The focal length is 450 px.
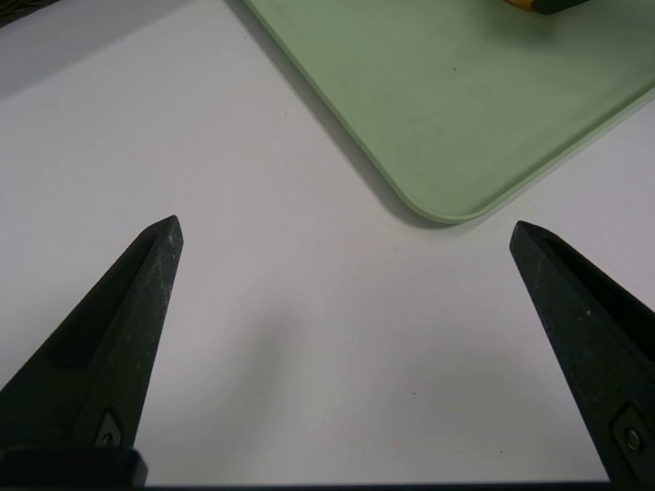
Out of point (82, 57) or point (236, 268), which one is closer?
point (236, 268)

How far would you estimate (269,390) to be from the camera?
0.226 m

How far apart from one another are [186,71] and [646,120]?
29.5 cm

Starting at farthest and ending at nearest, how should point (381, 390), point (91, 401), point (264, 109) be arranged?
1. point (264, 109)
2. point (381, 390)
3. point (91, 401)

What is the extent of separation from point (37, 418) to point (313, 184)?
20.9 cm

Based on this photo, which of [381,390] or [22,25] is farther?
[22,25]

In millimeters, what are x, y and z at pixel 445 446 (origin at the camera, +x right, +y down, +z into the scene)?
(59, 101, 223)

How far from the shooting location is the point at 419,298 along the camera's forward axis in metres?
0.245

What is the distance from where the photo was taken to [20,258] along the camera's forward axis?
23.7 cm

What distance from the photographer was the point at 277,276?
0.243 metres

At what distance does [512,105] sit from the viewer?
283 millimetres

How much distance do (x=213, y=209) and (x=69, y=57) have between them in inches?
5.60

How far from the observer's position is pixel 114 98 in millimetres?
269

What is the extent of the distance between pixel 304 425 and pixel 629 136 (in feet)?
0.869

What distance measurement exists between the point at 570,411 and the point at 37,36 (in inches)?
15.23

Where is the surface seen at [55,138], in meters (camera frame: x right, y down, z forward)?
(-0.163, -0.064, 0.259)

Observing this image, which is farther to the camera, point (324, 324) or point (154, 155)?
point (154, 155)

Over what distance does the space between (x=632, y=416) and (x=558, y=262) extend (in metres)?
0.035

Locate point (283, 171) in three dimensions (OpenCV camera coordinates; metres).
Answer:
(-0.026, -0.044, 0.262)

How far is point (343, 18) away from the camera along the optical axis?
29.5 centimetres

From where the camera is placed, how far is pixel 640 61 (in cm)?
29.9

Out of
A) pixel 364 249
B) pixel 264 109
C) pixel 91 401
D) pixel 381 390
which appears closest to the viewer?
pixel 91 401

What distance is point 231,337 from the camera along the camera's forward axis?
23.2 cm
